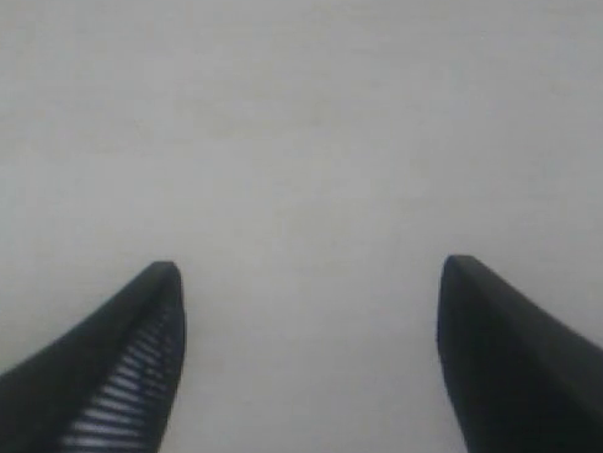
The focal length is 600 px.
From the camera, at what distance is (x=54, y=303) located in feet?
0.62

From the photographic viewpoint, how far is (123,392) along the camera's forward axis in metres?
0.09

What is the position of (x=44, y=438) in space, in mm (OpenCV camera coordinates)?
(-26, 22, 64)

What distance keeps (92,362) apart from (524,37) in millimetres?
139

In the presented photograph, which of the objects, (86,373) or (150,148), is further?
(150,148)

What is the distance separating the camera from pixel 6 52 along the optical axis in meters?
0.21

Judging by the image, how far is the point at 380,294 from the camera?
0.543 feet

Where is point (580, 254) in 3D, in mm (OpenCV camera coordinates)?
(71, 7, 154)

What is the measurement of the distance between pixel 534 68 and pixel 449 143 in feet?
0.10

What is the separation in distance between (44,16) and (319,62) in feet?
0.32

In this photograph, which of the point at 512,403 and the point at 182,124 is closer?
the point at 512,403

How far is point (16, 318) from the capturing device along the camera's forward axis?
7.54 inches

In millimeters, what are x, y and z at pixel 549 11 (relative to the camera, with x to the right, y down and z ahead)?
(68, -59, 163)

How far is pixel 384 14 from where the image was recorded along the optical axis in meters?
0.17

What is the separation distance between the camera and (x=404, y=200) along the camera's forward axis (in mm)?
167

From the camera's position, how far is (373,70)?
6.84 inches

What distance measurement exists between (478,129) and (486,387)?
95mm

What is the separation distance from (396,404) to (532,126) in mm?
82

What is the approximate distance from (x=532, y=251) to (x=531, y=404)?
0.09 metres

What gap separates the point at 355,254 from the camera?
0.553ft

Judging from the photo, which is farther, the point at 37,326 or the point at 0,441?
the point at 37,326
